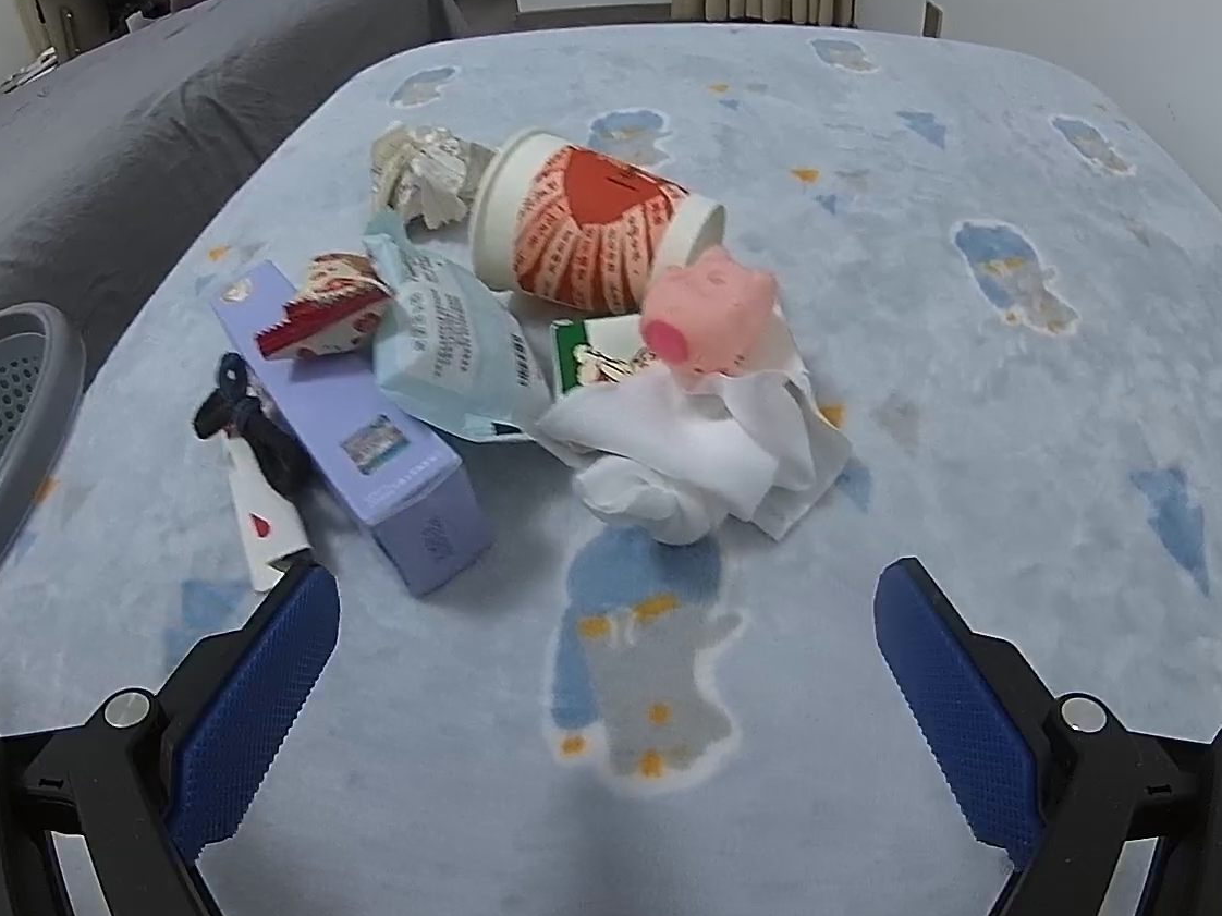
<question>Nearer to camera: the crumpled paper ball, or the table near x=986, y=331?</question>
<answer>Should be the table.</answer>
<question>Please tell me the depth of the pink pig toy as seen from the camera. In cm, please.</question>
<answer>Looks like 18.9cm.</answer>
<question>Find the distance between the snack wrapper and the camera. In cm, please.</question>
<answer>18.6cm.</answer>
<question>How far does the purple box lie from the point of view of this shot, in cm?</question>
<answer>The depth is 18.3cm.</answer>
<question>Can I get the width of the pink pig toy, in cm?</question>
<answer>Somewhere near 3.6cm.</answer>
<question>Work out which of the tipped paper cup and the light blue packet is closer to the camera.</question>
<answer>The light blue packet, I think.</answer>
